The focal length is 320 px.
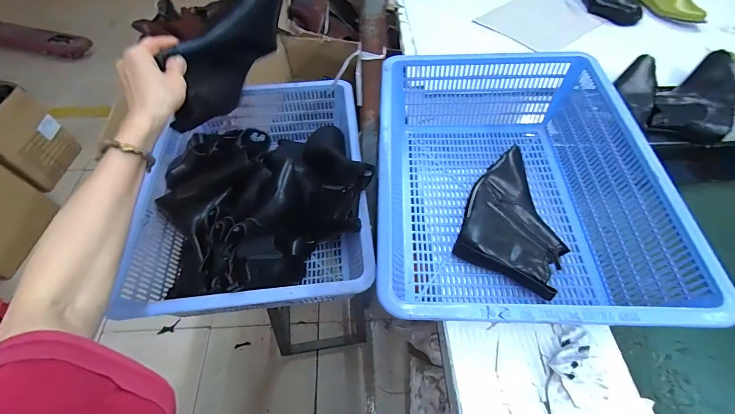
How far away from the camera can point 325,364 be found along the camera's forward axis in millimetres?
1127

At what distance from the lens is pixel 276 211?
1.870 ft

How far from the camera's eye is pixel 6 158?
133.8cm

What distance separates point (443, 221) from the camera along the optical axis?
56.9 cm

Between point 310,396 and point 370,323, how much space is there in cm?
30.7

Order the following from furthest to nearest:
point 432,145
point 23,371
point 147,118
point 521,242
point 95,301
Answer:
1. point 432,145
2. point 521,242
3. point 147,118
4. point 95,301
5. point 23,371

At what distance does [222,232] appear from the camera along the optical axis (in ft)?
1.534

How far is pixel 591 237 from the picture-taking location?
0.520 m

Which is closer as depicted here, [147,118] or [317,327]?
[147,118]

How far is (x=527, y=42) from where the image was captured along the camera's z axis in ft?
2.834

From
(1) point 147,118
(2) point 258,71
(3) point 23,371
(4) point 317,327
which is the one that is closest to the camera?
(3) point 23,371

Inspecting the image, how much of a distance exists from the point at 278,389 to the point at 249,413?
0.349ft

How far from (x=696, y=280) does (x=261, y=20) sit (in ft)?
2.190

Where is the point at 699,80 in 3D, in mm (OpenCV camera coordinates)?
(727, -277, 707)

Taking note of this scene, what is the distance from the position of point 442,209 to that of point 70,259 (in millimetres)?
499

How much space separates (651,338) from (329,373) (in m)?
0.916

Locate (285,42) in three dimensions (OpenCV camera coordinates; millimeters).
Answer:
(-350, -699, 1371)

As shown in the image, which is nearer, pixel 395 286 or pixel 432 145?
pixel 395 286

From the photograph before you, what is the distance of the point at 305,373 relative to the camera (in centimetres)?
110.9

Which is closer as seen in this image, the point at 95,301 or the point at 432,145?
the point at 95,301

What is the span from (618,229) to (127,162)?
2.114 ft

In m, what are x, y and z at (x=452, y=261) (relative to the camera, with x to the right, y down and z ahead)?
(0.138, 0.089, 0.526)

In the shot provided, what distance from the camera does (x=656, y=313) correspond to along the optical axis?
1.083ft
